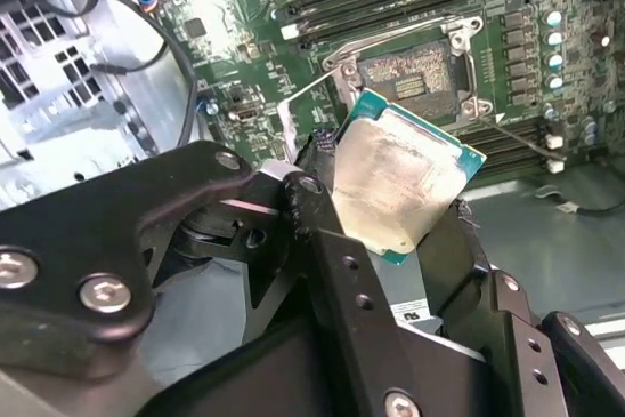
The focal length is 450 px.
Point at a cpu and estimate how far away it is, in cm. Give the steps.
Location: (398, 174)
Endpoints: (338, 131), (440, 215)
Size in pixels = √((440 − 338)² + (215 − 131)²) = 132 px
Physical size ≈ 4.4 cm
Distance = focal length × physical size / size in pixels = 450 × 4.4 / 132 = 15.0 cm
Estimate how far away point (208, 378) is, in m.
0.06
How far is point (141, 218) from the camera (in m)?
0.08
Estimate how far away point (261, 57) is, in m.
0.29
